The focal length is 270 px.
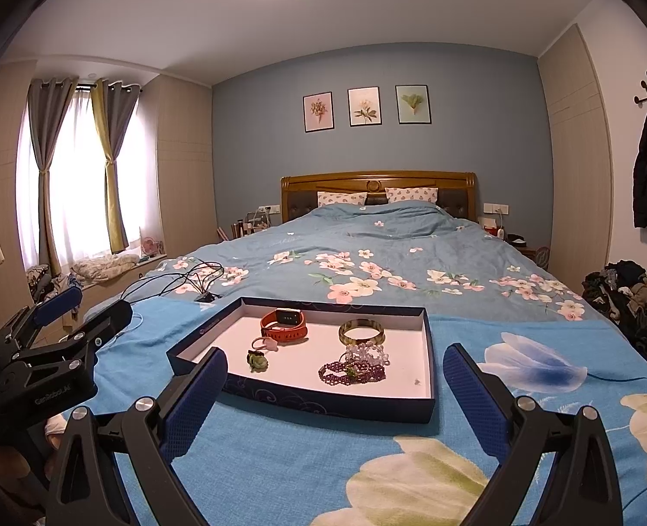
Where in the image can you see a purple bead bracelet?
[352,373]

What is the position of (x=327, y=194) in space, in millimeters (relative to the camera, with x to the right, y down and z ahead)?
(30, -603, 2282)

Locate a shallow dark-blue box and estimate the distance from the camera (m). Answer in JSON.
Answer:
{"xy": [332, 401], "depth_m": 0.208}

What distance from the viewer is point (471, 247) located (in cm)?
115.3

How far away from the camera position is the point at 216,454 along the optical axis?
0.168 meters

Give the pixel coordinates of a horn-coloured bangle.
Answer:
(361,330)

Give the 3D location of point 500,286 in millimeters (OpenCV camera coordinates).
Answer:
(546, 68, 688)

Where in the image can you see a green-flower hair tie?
(257, 360)

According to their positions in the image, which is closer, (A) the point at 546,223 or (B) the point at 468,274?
(B) the point at 468,274

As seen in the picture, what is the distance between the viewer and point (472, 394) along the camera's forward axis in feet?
0.251

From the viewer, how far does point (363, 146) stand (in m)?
2.241

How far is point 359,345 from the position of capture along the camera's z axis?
0.317 m

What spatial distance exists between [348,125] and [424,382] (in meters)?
2.430

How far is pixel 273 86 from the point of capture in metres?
2.325

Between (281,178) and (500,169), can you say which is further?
(281,178)

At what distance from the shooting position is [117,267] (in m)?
1.721

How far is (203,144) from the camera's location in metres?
2.594

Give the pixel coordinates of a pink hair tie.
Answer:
(270, 343)

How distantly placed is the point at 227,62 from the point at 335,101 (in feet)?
4.052

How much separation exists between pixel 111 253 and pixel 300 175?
6.628 feet

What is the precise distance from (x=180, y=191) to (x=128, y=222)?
2.081ft

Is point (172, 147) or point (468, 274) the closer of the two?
point (468, 274)

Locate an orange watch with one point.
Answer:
[285, 324]
